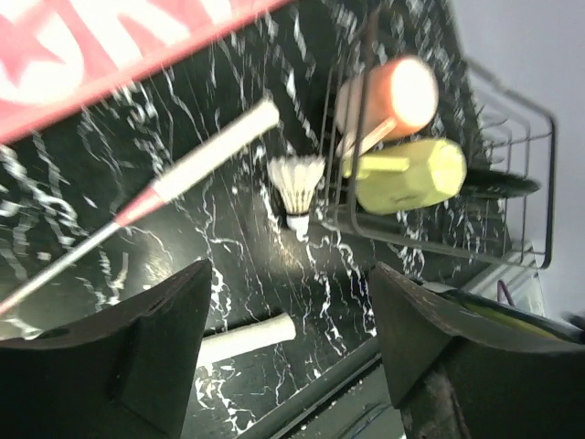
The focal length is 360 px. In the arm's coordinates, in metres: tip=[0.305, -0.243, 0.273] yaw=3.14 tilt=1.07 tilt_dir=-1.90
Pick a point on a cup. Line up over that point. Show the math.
Cup: at (411, 169)
Where the gripper would land: (165, 264)
Offset right in the image ~ 0.228 m
Offset up in the image ~ 0.105 m
Image right, in the arm's axes = (cos(yaw), sin(yaw)) = (cos(3.14), sin(3.14)) = (-1.000, 0.002)
Image up, in the arm's axes = (-sin(yaw), cos(yaw)) = (-0.002, -1.000)
Move = offset right * image right + offset up * image up = 0.228 * (-1.000, 0.002) + 0.105 * (-0.002, -1.000) = (-0.228, -0.105) m
Goal = tip + move = (0.305, -0.243) + (-0.228, -0.105) = (0.077, -0.348) m
Distance to move = sqrt((-0.228)**2 + (-0.105)**2) = 0.251 m
Lined up already (within 0.02 m)? 0.251 >= 0.02, so no
